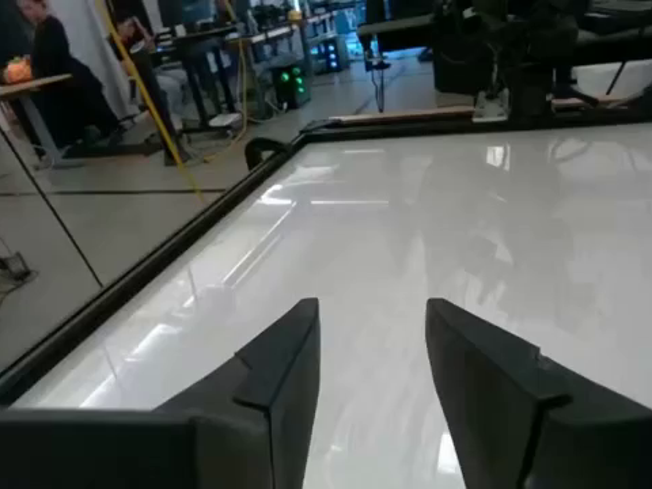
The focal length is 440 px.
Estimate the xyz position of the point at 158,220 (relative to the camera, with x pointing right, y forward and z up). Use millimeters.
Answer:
(-1091, 2894, 155)

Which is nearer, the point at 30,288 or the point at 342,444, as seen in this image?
the point at 342,444

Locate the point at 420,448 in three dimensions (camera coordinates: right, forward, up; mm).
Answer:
(53, 243, -114)

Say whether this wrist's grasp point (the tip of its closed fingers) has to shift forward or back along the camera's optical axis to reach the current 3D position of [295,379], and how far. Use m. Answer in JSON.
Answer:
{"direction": "back", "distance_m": 0.038}

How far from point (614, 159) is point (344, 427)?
48.3 cm

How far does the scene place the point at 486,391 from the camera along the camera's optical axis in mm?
74

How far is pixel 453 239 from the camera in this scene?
1.415 feet

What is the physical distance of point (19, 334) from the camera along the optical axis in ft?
6.761

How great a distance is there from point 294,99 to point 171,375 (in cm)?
451.7

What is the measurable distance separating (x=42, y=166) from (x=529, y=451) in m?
5.811

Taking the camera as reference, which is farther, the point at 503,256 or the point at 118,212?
the point at 118,212

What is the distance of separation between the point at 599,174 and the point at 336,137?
443 mm

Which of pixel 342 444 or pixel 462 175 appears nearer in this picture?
pixel 342 444

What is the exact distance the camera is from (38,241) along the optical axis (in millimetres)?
3079

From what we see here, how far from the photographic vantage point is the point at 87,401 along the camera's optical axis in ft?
1.061

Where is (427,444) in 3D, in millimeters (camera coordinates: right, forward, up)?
(57, 245, -113)

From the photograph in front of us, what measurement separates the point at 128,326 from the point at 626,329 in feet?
1.307

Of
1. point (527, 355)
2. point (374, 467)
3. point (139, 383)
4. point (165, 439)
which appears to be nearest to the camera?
point (165, 439)

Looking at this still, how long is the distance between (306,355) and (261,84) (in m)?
4.689

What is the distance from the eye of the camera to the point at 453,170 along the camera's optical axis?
584 mm

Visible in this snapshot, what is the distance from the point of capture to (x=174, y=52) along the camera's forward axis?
4.064 metres

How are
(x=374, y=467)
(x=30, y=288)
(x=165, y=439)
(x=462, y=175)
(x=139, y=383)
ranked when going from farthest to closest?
(x=30, y=288) → (x=462, y=175) → (x=139, y=383) → (x=374, y=467) → (x=165, y=439)

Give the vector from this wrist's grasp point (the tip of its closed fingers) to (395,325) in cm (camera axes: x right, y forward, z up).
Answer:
(4.1, 22.7, -4.2)

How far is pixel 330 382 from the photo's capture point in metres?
0.299

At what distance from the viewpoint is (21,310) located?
2.258 m

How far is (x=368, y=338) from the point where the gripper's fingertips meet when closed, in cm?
22.6

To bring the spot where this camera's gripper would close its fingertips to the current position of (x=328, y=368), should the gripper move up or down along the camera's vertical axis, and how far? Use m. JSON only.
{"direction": "down", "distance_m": 0.068}
